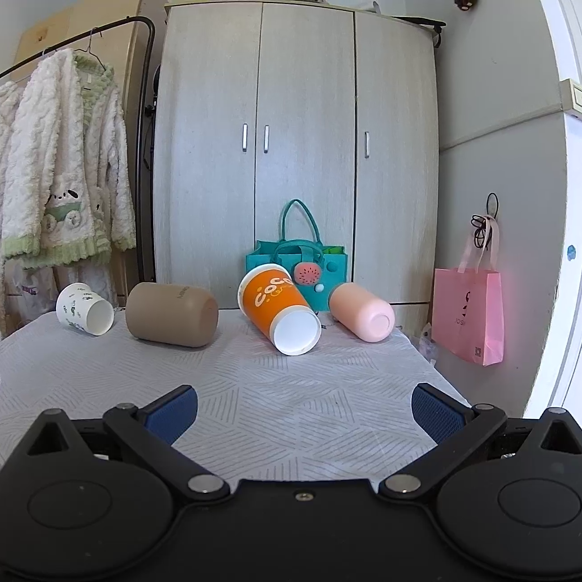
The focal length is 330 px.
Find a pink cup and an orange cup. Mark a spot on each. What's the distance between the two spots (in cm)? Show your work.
Pink cup: at (357, 308), depth: about 43.3 cm
Orange cup: at (267, 296), depth: about 41.3 cm
Offset across the image: about 11.6 cm
Depth offset = 43.3 - 41.3 = 2.0 cm
Straight-line distance = sqrt(offset across the image^2 + depth offset^2) = sqrt(11.6^2 + 2.0^2) = 11.8 cm
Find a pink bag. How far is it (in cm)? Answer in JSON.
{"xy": [467, 324], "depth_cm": 91.3}
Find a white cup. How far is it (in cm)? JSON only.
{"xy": [81, 308], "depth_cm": 39.2}
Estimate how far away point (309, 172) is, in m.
1.08
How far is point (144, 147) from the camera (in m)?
1.20
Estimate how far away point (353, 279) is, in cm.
121.4
